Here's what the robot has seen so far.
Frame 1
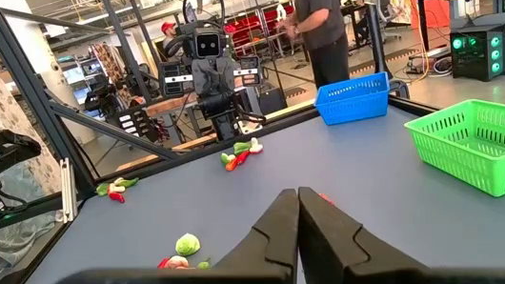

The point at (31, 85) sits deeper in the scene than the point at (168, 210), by 14.2 cm.
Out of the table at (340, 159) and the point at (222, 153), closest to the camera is the table at (340, 159).
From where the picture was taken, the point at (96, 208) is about 62.6 cm away.
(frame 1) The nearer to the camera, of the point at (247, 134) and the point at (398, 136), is the point at (398, 136).
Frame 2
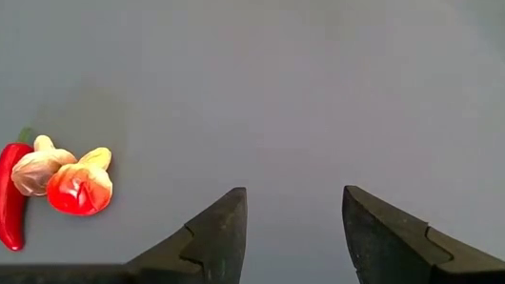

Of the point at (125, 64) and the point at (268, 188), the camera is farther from the point at (125, 64).
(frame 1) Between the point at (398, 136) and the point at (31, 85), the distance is 73.1 cm.
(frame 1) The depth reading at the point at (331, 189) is 43.0 cm.
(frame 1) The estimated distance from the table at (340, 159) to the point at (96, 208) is 48.4 cm.
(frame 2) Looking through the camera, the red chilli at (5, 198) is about 15.4 cm away.
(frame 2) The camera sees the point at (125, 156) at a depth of 17.0 cm.
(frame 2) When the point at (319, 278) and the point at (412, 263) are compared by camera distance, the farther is the point at (319, 278).
